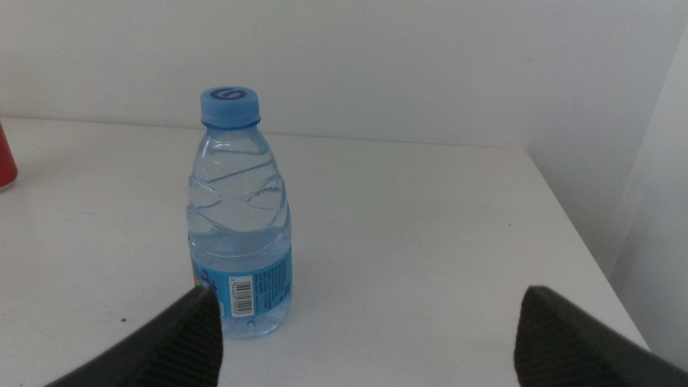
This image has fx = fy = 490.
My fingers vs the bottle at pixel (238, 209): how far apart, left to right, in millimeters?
Left 70 mm
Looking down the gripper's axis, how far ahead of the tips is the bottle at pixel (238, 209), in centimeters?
Approximately 16.6 cm
